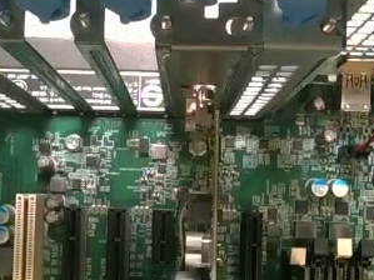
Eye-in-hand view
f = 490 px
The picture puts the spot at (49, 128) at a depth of 23.4cm.
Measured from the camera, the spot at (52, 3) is 11.7cm away.
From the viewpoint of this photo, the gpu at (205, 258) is 17.0cm away.
